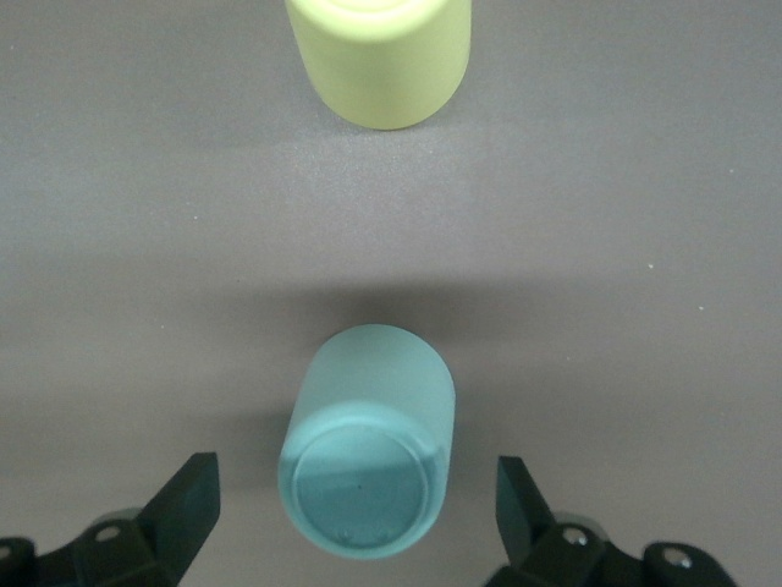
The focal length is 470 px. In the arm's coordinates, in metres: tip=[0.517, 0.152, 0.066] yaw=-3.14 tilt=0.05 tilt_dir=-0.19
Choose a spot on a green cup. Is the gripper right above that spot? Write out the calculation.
Green cup: at (368, 453)
Going straight down, the gripper lands at: (362, 467)
Error right in the picture ≈ 0.004 m
Error up in the picture ≈ 0.012 m
Picture right, in the arm's axes = (cos(yaw), sin(yaw)) = (cos(-3.14), sin(-3.14)) = (-1.000, -0.002)
Picture up, in the arm's axes = (-sin(yaw), cos(yaw)) = (0.002, -1.000)
Move = error right × picture right + error up × picture up = 0.004 × (-1.000, -0.002) + 0.012 × (0.002, -1.000) = (-0.004, -0.012) m
Goal = tip + move = (0.517, 0.152) + (-0.004, -0.012) = (0.513, 0.140) m
Length of the move = √((-0.004)² + (-0.012)²) = 0.013 m
Lined up (within 0.02 m)? 0.013 < 0.02, so yes
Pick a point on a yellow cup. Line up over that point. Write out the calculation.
Yellow cup: at (378, 54)
Going straight down, the gripper lands at: (362, 467)
Error right in the picture ≈ 0.008 m
Error up in the picture ≈ 0.137 m
Picture right, in the arm's axes = (cos(yaw), sin(yaw)) = (cos(-3.14), sin(-3.14)) = (-1.000, -0.002)
Picture up, in the arm's axes = (-sin(yaw), cos(yaw)) = (0.002, -1.000)
Move = error right × picture right + error up × picture up = 0.008 × (-1.000, -0.002) + 0.137 × (0.002, -1.000) = (-0.008, -0.137) m
Goal = tip + move = (0.517, 0.152) + (-0.008, -0.137) = (0.509, 0.015) m
Length of the move = √((-0.008)² + (-0.137)²) = 0.137 m
Lined up before moving (within 0.02 m)? 0.137 ≥ 0.02, so no
